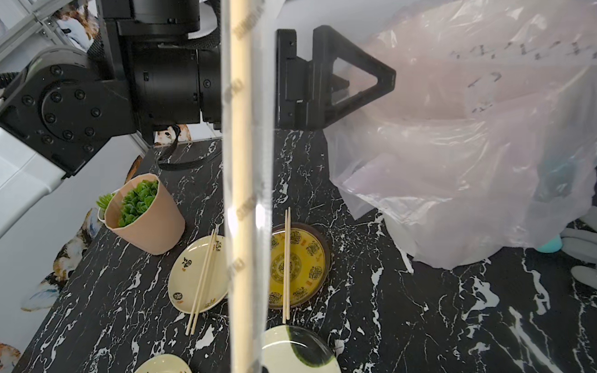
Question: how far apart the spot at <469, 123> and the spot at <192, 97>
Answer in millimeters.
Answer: approx. 217 mm

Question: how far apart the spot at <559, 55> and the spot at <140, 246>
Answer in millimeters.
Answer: approx. 641 mm

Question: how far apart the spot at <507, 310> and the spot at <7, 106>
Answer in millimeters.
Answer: approx. 511 mm

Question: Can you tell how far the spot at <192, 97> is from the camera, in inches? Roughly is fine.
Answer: approx. 9 in

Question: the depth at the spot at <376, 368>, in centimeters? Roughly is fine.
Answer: approx. 39 cm

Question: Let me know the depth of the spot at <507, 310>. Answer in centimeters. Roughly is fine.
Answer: approx. 39 cm

